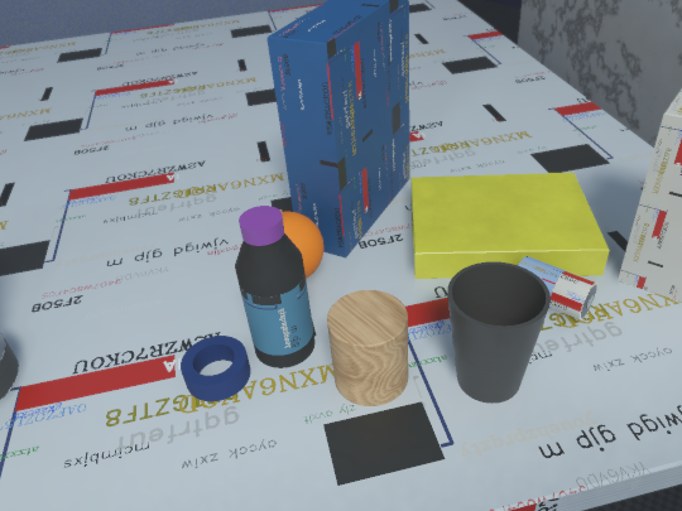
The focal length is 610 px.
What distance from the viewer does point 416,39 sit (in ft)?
3.42

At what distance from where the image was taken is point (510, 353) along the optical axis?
1.298 feet

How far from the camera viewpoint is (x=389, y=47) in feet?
1.82

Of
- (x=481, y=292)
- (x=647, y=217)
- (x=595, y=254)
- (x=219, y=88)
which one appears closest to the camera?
(x=481, y=292)

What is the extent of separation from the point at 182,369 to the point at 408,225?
0.892 ft

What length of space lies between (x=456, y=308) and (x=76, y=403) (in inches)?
11.76

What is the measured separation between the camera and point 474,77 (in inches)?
35.37

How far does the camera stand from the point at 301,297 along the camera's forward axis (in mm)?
450

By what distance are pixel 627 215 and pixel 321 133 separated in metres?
0.32

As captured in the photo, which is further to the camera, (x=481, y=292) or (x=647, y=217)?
(x=647, y=217)

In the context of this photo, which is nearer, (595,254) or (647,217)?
(647,217)

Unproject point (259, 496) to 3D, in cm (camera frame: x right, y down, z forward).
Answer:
(-5.3, 15.7, 39.5)

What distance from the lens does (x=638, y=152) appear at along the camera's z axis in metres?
0.70

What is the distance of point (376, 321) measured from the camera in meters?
0.42

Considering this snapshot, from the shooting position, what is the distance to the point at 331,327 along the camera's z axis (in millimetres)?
420

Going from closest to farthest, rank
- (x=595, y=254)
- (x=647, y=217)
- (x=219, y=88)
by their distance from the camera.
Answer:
(x=647, y=217) → (x=595, y=254) → (x=219, y=88)

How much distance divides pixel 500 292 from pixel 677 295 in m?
0.18

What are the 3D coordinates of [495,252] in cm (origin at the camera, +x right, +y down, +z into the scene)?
(13.5, -0.2, 52.7)

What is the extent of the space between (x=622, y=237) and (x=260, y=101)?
1.758ft

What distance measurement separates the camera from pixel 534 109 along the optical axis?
803 millimetres

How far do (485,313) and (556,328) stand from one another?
0.266ft

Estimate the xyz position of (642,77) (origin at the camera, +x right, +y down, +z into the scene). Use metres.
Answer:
(0.500, -0.296, 1.002)
